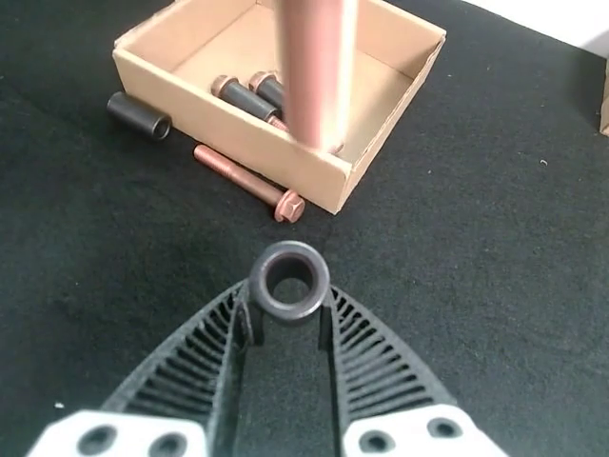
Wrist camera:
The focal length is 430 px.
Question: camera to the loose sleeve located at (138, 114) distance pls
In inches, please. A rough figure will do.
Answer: 10 in.

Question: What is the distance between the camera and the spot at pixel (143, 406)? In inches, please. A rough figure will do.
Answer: 3 in.

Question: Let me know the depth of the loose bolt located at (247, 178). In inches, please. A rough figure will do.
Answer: 10 in.

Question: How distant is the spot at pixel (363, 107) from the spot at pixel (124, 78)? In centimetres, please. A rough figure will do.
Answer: 16 cm.

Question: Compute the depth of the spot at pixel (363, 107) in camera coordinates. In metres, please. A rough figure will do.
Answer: 0.30 m.

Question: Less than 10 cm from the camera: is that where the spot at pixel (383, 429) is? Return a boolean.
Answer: True

